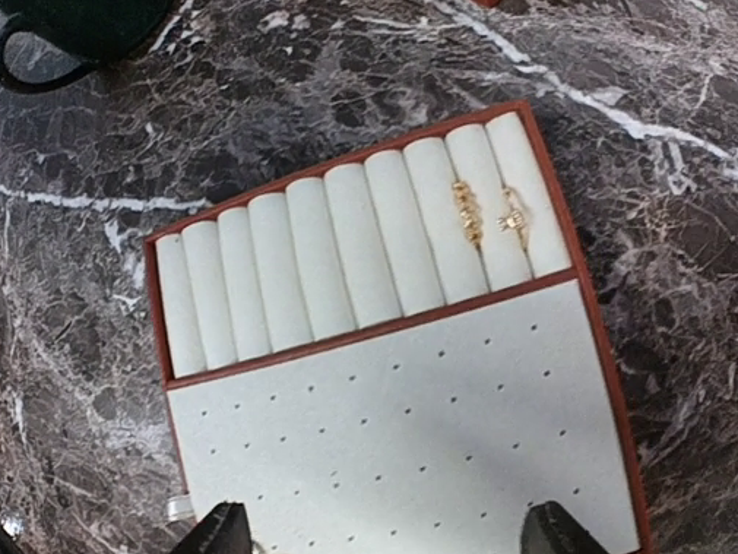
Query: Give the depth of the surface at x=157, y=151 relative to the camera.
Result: Approximately 225 millimeters
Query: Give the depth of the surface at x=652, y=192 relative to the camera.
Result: Approximately 158 millimeters
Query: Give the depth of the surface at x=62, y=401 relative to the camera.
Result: Approximately 221 millimeters
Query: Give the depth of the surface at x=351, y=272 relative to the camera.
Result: Approximately 163 millimeters
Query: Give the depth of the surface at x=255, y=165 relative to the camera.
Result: Approximately 206 millimeters
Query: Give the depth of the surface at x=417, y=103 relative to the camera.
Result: Approximately 189 millimeters
